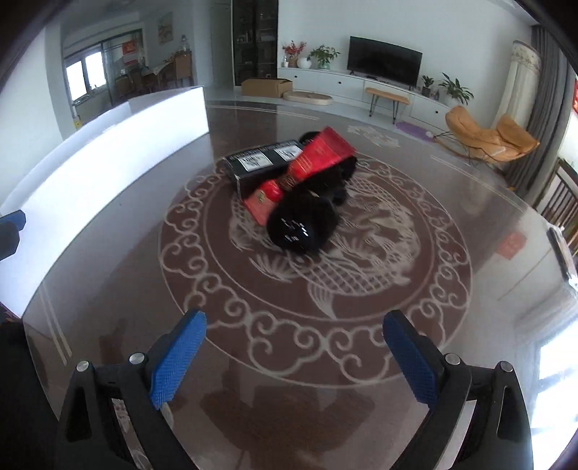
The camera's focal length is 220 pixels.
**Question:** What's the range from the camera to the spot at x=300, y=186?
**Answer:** Estimated at 207 mm.

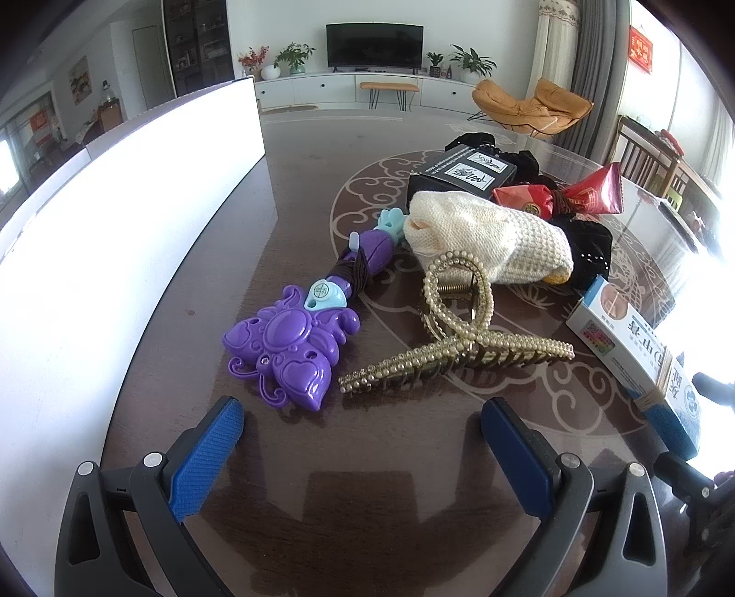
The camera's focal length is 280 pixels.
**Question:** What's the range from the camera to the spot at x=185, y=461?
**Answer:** Estimated at 66 mm.

